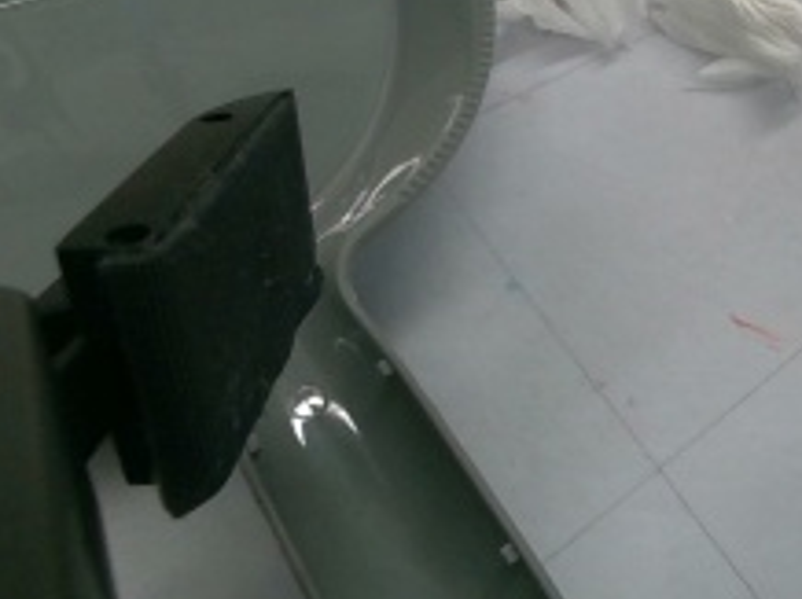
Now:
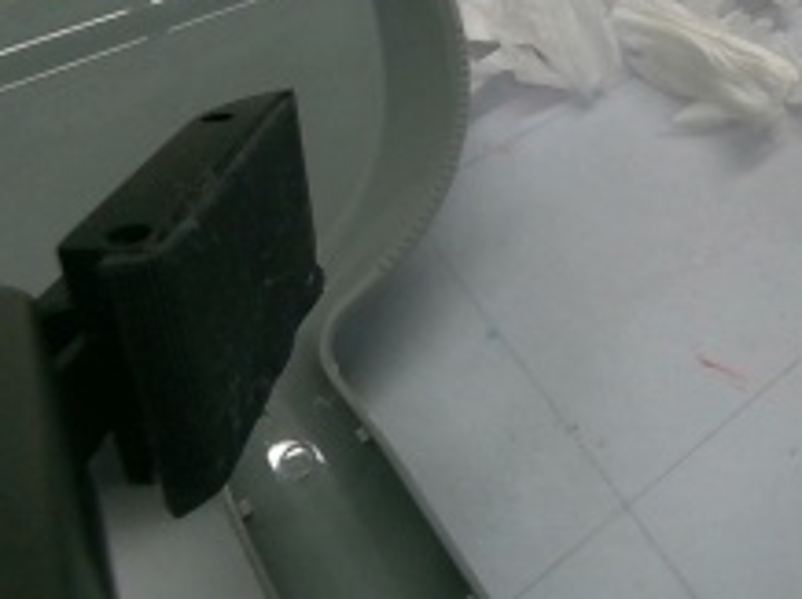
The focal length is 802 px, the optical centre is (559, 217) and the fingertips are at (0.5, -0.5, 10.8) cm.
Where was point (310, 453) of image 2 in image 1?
[329, 403]
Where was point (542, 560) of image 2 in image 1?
[571, 524]
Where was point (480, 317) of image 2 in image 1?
[500, 268]
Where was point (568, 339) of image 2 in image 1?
[593, 294]
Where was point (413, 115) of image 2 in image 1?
[426, 63]
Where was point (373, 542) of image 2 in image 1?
[397, 498]
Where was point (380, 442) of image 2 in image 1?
[407, 381]
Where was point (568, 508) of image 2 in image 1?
[597, 470]
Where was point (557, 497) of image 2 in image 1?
[585, 458]
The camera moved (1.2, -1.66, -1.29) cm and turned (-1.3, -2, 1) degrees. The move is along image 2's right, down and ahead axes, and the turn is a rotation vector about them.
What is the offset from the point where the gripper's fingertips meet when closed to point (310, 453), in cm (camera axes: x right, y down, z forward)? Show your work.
Match in image 1: (329, 403)
Lens distortion: small
Corrected for the turn = (329, 403) rotated by (1.3, 2, -1) degrees = (363, 386)
Parallax in y = 386 - 453 = -67 px
Pixels from centre = 386 - 217 = 169 px
Depth = (focal length * move down - pixels from centre * move ahead) / parallax = (802 * (-1.66) - 169 * (-1.29)) / (-67) = (-1331.32 - (-218.01)) / (-67) = -1113.31 / (-67) = 16.6 cm
Right of the camera = (x - centre x) * depth / focal length = (310 - 559) * 16.6 / 802 = -5.2 cm
Down from the camera = (y - centre y) * depth / focal length = (453 - 217) * 16.6 / 802 = 4.9 cm
From the fingertips = (right, down, depth) - fingertips = (-5.2, 4.9, 16.6) - (0.5, -0.5, 10.8) = (-5.7, 5.4, 5.8) cm
If I closed now, would that point be between the fingertips? no
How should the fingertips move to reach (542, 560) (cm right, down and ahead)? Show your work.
Match in image 1: (571, 524)
Lens distortion: small
Corrected for the turn = (571, 524) rotated by (1.3, 2, -1) degrees = (604, 503)
Parallax in x = 604 - 542 = 62 px
Pixels from centre = 604 - 559 = 45 px
Depth = (focal length * move right - pixels from centre * move ahead) / parallax = (802 * 1.2 - 45 * (-1.29)) / 62 = (962.4 - (-58.05)) / 62 = 1020.45 / 62 = 16.5 cm
Right of the camera = (x - centre x) * depth / focal length = (542 - 559) * 16.5 / 802 = -0.3 cm
Down from the camera = (y - centre y) * depth / focal length = (560 - 217) * 16.5 / 802 = 7.1 cm
From the fingertips = (right, down, depth) - fingertips = (-0.3, 7.1, 16.5) - (0.5, -0.5, 10.8) = (-0.8, 7.6, 5.7) cm
If I closed now, would that point be between the fingertips? no
